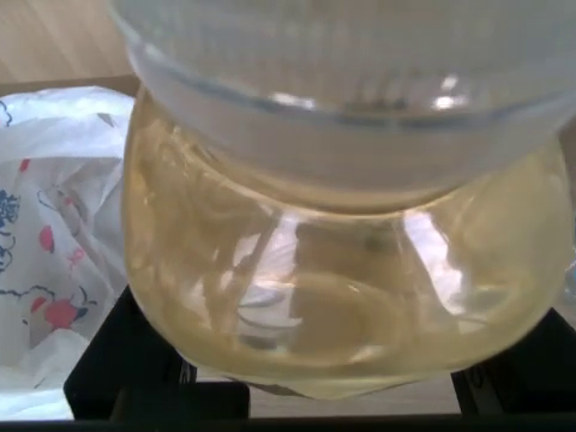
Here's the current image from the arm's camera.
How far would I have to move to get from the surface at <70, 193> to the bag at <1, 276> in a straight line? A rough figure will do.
12 cm
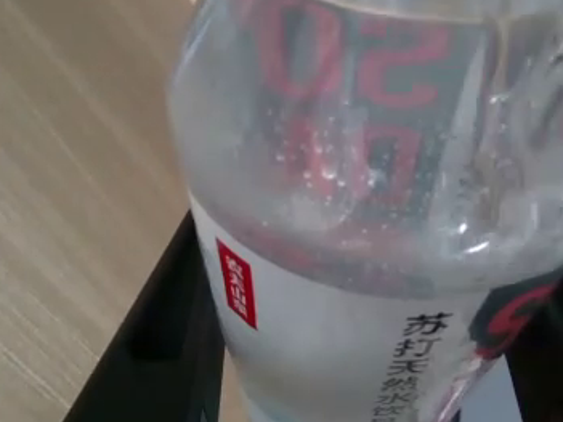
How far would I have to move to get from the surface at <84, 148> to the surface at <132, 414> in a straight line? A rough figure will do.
44 cm
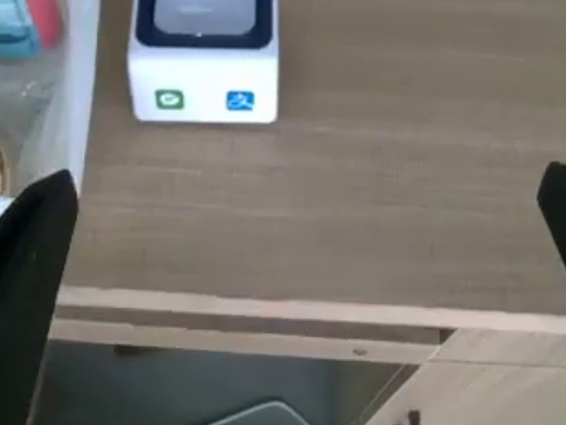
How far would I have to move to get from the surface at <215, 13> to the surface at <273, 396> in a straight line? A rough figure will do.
79 cm
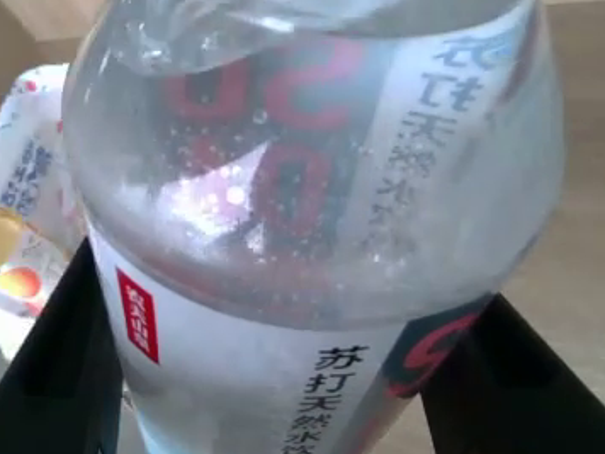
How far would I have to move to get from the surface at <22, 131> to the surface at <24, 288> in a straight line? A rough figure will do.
23 cm
